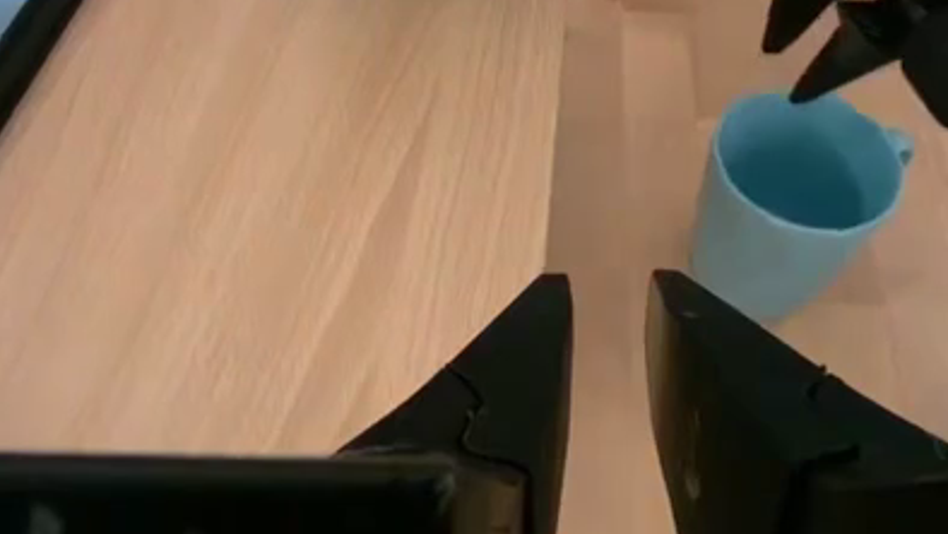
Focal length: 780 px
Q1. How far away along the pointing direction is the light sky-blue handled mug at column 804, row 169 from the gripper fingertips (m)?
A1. 0.273 m

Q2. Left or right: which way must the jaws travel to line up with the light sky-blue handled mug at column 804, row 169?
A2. right

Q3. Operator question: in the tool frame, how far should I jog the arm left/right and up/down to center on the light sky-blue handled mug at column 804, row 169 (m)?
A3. right by 0.124 m, then down by 0.079 m

